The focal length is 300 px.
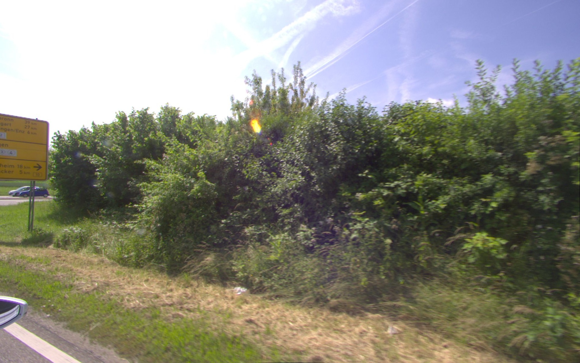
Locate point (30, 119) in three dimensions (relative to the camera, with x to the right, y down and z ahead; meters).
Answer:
(-10.95, -2.71, 12.47)

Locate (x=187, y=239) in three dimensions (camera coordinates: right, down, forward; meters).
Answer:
(-2.42, 1.18, 6.99)

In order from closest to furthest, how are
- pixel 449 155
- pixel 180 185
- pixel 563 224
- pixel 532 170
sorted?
pixel 532 170 < pixel 563 224 < pixel 449 155 < pixel 180 185

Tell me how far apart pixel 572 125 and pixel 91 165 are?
60.6 ft

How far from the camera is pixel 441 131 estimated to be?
20.1 ft

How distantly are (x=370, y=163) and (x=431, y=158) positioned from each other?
6.20ft

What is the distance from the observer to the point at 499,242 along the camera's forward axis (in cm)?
434

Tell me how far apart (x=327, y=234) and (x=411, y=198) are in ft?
5.93

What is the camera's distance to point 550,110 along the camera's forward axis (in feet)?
15.8

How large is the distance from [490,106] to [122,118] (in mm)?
12832

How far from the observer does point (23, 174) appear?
12307 mm

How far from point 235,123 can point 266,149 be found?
168 centimetres

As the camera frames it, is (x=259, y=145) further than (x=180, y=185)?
Yes

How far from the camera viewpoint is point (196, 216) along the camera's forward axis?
725 centimetres

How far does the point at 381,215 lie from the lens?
5779 millimetres

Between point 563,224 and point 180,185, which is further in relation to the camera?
point 180,185

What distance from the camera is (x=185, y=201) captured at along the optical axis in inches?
315

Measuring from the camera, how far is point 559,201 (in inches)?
170

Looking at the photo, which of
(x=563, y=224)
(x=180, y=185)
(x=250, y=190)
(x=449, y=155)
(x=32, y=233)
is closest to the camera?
(x=563, y=224)

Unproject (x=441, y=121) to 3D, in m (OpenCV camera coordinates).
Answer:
(3.08, -1.28, 6.04)

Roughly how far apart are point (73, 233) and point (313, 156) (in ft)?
30.6

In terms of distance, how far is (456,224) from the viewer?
17.1 feet
